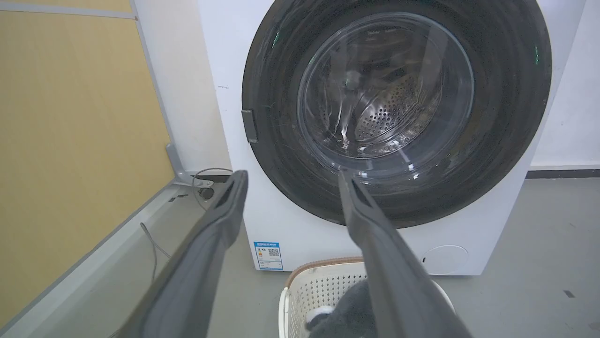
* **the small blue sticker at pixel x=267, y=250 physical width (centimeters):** 7.0
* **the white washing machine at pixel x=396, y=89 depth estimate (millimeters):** 450
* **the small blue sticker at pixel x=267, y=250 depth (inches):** 24.4
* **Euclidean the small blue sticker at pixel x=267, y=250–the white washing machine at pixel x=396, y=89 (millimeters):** 502
